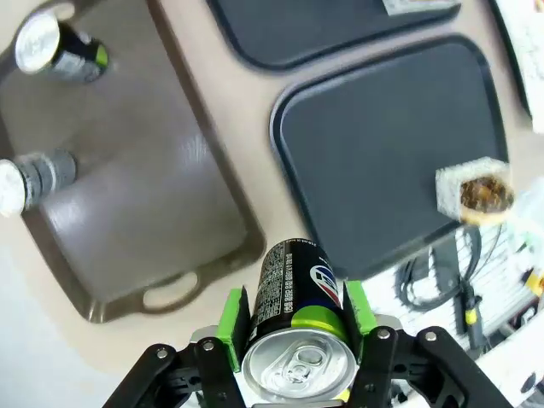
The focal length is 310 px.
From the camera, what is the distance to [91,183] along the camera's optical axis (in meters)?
0.336

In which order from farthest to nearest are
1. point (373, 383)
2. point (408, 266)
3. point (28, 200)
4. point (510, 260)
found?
point (510, 260) > point (408, 266) > point (28, 200) > point (373, 383)

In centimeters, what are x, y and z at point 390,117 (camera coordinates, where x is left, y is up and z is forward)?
(-14.8, 10.8, 35.7)

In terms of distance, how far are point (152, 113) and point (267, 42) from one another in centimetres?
15.3

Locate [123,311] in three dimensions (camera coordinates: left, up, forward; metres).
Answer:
(0.204, -0.147, 0.374)

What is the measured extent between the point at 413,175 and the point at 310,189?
144 mm

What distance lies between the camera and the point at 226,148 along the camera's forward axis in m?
0.349

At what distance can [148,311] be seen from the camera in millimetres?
373

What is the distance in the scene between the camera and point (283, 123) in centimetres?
34.6

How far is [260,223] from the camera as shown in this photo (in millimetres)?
377

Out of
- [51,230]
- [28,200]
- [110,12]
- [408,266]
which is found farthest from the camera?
[408,266]

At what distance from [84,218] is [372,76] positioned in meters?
0.401

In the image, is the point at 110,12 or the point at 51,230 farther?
the point at 51,230

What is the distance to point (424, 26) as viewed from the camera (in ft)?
1.073

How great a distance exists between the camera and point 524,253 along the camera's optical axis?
62.6 centimetres

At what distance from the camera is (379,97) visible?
0.349 metres

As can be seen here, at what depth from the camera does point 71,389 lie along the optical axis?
43.5 cm

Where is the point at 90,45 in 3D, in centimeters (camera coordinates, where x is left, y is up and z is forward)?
(18.3, 16.1, 24.7)

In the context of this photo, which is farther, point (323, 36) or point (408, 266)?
point (408, 266)

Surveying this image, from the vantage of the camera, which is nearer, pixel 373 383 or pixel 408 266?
pixel 373 383

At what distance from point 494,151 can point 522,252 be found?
44.9 centimetres

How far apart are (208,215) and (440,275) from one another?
1.743 ft

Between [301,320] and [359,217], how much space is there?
301 millimetres
